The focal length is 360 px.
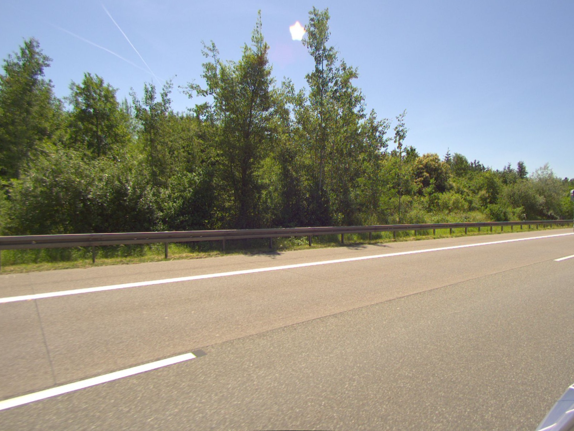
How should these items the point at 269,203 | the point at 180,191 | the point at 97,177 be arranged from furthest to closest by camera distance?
the point at 269,203 → the point at 180,191 → the point at 97,177

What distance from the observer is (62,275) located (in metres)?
7.99

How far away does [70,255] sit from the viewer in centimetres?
1096

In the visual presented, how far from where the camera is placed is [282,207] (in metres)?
18.9

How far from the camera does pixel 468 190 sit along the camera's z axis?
150 feet

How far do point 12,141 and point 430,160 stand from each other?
4497cm

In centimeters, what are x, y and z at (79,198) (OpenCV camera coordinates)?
(-703, -55, 1226)

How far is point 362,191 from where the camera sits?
2691 cm

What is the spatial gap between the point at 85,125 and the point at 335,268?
20.6 m

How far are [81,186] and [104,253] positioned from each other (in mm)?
2236

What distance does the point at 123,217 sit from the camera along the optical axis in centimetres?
1333

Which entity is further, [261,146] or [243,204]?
[261,146]

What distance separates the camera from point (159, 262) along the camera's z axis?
9.91 meters

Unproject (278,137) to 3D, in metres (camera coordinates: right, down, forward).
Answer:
(-0.40, -3.52, 16.73)

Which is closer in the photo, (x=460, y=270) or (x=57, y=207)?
(x=460, y=270)

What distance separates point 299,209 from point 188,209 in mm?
6194

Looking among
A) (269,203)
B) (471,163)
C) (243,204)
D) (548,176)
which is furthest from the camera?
(471,163)

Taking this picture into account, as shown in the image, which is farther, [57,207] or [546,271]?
[57,207]

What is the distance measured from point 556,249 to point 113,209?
17.1 meters

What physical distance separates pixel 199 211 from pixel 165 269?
6.54 metres

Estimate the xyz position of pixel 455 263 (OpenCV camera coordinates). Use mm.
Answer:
(4792, 1318, 10044)

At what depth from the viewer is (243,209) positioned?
16.3 metres

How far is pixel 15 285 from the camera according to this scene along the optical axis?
695 cm
